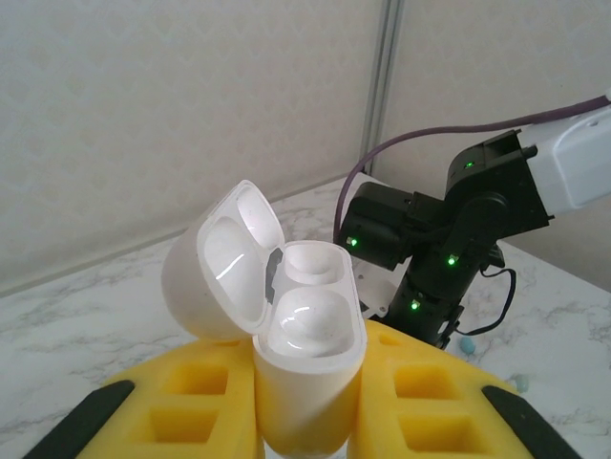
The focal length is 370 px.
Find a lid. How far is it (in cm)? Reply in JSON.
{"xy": [215, 267], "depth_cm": 6.4}
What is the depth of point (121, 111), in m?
0.538
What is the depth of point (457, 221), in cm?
27.7
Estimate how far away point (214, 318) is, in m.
0.061
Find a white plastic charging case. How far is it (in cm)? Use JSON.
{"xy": [234, 284], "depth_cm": 6.7}
